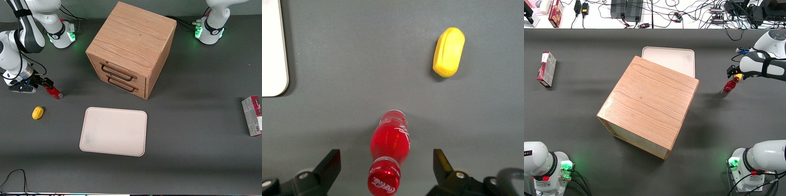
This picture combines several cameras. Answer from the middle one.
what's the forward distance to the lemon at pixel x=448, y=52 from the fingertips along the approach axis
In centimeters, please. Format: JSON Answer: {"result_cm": 10.9}
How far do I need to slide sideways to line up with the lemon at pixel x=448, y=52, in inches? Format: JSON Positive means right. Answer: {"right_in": 3.7}
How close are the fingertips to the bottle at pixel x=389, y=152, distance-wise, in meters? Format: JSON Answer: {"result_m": 0.005}
